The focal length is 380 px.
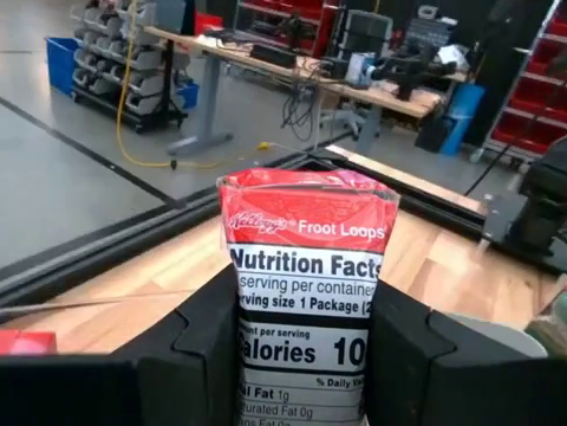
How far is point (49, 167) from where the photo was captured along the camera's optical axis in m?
2.162

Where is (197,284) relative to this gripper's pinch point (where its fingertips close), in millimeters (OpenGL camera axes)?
(-91, -53, -277)

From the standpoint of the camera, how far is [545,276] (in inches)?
22.10

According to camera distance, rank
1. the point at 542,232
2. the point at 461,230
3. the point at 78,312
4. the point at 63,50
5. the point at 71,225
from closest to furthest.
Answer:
the point at 78,312 → the point at 542,232 → the point at 461,230 → the point at 71,225 → the point at 63,50

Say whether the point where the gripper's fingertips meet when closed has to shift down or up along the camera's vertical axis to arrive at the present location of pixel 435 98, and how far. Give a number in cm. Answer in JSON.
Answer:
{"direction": "up", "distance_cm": 64.4}

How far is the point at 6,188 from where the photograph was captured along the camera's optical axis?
188.7 centimetres

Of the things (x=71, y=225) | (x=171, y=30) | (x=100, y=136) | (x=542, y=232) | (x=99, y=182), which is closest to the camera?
(x=542, y=232)

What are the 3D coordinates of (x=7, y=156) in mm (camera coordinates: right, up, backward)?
(-1644, 335, -2153)

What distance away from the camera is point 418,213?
2.125 feet

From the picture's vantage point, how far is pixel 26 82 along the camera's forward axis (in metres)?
3.318

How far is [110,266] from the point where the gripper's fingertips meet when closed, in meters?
0.319

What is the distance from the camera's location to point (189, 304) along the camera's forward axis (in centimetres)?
7.7

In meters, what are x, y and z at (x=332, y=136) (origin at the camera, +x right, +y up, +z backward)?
(0.465, 0.738, -3.758)

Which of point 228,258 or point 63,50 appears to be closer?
point 228,258

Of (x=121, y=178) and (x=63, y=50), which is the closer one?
(x=121, y=178)

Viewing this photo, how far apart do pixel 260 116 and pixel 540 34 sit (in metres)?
2.631

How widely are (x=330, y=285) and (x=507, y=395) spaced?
0.127 feet

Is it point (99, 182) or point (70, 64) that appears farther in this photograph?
point (70, 64)

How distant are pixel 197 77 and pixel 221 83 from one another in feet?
3.729

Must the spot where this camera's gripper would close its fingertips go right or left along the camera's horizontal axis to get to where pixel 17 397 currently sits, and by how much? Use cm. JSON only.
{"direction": "left", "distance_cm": 2.7}

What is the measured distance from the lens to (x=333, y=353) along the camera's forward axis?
8.0 cm

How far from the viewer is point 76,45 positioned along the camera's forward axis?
10.490ft

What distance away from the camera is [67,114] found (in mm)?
2905

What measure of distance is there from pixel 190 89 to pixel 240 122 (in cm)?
56.8

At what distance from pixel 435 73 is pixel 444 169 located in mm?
1849

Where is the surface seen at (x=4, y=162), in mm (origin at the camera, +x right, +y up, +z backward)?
(-1622, 292, -2095)

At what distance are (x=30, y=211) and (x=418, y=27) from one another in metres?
3.906
